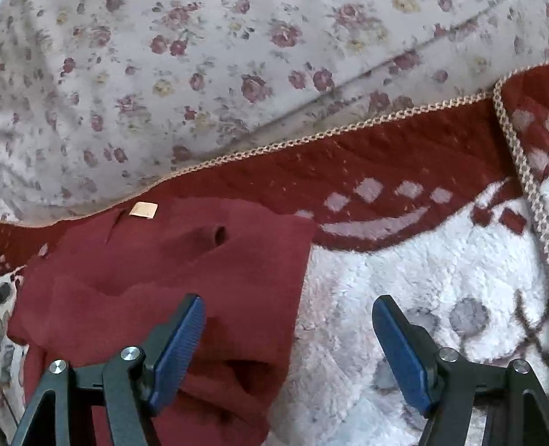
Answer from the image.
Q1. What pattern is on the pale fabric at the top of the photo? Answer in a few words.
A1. Small reddish-pink flowers

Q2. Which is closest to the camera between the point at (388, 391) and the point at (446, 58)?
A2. The point at (388, 391)

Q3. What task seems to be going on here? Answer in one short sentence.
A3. The robot seems to be handling or folding a piece of dark red cloth.

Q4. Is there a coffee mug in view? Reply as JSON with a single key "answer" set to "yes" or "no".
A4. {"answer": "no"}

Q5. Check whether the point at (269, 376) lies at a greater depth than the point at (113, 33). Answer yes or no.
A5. No

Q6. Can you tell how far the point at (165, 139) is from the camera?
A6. 0.29 metres

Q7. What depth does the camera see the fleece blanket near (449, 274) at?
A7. 0.14 metres

